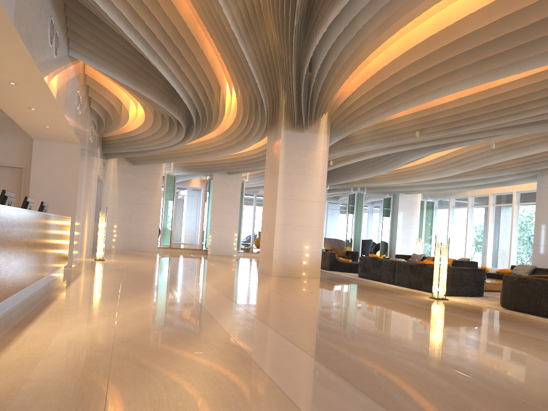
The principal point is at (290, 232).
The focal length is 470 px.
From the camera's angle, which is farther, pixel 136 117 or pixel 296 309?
pixel 136 117

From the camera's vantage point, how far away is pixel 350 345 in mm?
4300

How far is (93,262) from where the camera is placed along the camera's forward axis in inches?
466

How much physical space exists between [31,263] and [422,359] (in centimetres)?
452

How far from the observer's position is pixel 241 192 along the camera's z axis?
70.7 ft

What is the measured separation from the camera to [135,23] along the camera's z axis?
6.31 m

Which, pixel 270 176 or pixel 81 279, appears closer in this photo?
pixel 81 279

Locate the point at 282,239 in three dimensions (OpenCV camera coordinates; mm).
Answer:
(-196, 158, 11395)

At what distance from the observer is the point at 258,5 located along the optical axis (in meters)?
6.26

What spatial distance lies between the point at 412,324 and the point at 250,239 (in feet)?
77.2

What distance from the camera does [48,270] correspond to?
273 inches

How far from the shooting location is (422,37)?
6.89 meters

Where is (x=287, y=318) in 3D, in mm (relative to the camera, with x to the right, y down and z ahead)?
(-39, 995, 5540)

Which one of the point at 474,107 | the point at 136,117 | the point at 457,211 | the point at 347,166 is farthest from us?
the point at 457,211

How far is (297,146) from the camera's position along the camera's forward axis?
11499 millimetres

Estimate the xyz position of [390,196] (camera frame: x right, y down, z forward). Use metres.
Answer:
(5.02, -1.84, 23.70)

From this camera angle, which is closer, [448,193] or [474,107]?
[474,107]

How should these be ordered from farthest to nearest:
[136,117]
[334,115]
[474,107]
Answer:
[136,117] → [334,115] → [474,107]

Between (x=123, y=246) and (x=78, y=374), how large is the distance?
690 inches

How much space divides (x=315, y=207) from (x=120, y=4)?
22.3 ft

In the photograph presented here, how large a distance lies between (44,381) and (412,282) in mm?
8551

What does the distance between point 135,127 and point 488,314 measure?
11469 millimetres

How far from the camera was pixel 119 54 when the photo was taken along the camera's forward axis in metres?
7.99
